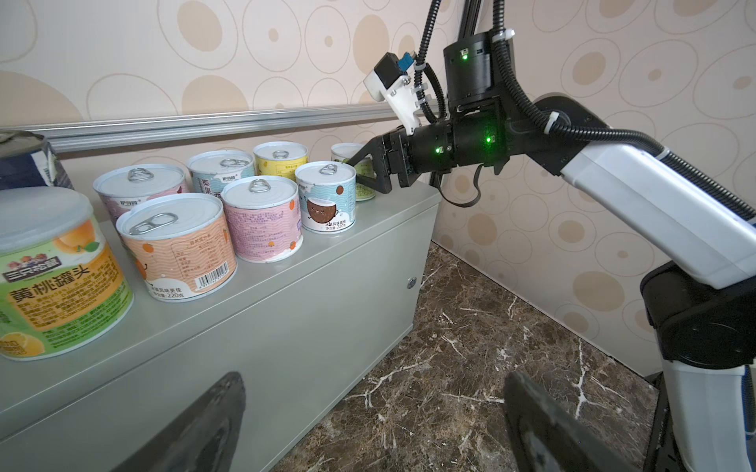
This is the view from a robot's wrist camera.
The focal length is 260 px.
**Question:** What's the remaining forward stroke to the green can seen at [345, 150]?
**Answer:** ~35.1cm

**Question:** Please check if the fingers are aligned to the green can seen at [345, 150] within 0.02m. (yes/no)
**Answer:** no

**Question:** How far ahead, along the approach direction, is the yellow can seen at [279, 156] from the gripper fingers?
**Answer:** ~31.1cm

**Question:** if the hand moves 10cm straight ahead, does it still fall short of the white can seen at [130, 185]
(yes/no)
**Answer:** yes

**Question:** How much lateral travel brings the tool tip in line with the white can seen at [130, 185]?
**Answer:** 24.0cm to the left

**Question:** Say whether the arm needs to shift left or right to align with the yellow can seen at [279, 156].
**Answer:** left

